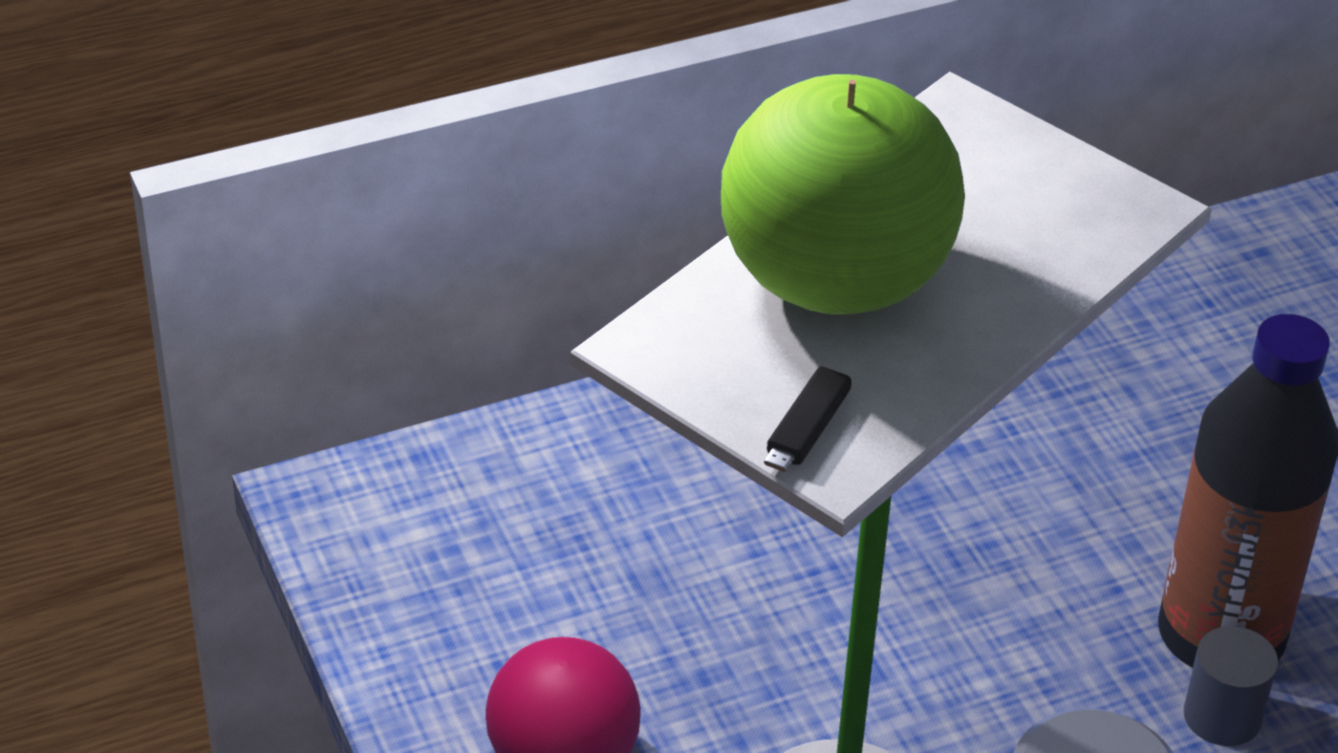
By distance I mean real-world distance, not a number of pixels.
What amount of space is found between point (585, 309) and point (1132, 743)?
0.50 metres

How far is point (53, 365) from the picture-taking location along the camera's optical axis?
2383mm

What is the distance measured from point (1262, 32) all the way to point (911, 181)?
0.70 m

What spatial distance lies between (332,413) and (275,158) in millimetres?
174

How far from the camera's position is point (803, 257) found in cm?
92.4

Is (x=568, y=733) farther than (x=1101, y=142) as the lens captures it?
No

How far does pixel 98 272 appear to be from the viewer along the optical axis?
247.0 centimetres

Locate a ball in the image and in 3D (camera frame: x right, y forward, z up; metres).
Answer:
(563, 700), at (-0.044, 1.166, -0.136)

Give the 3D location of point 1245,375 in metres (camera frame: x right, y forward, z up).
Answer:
(0.244, 1.181, 0.001)

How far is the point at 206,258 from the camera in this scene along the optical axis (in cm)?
135.9

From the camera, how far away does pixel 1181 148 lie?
1.60 meters

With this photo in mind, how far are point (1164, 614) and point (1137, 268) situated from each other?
326 millimetres

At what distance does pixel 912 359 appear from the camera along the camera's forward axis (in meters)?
0.95

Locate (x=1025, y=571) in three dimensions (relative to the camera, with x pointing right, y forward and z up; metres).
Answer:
(0.167, 1.311, -0.092)

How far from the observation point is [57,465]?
2.30 m

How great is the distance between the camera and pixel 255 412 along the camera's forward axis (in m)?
1.44

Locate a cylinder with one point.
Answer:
(1230, 686)

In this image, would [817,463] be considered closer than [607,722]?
Yes
